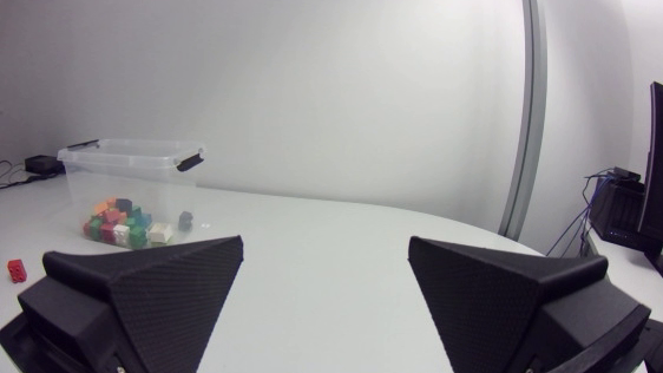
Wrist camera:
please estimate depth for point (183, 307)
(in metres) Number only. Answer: 0.065
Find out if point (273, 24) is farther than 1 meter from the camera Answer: No
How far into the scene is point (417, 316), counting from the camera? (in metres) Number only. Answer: 0.330
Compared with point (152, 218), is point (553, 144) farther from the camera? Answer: Yes
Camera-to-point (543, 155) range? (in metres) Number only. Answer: 0.784
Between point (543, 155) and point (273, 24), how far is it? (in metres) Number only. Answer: 1.051
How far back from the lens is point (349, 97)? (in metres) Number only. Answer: 0.742
